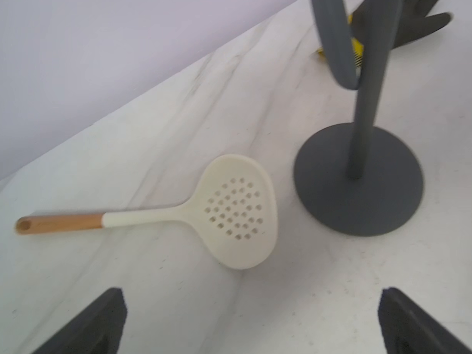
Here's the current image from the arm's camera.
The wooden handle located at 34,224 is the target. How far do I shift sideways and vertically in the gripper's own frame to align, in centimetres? left by 27.9 / down by 13.2
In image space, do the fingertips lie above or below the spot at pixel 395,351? above
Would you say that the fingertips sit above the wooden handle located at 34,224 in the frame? no
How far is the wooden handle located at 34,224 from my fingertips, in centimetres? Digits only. 36.4
